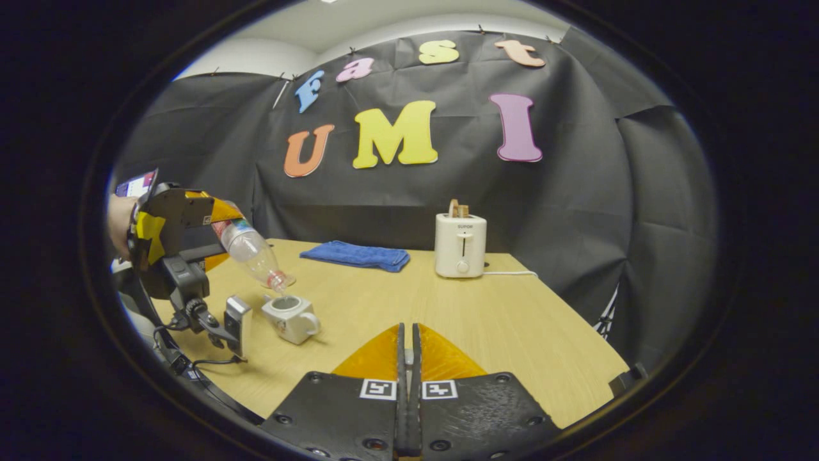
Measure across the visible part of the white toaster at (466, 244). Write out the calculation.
Real size ~ 12.2 cm
Opposite edges: (435, 243), (485, 246)
Apparent size = sqrt((485 - 435)**2 + (246 - 243)**2) = 50 px
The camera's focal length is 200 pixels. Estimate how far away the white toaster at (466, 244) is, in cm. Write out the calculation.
Depth = focal length * real size / apparent size = 200 * 12.2 / 50 = 48.8 cm
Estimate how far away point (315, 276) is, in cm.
47.1
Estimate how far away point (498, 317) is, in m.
0.295
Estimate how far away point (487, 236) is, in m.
0.678
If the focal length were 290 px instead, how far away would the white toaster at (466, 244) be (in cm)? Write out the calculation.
Depth = focal length * real size / apparent size = 290 * 12.2 / 50 = 70.8 cm
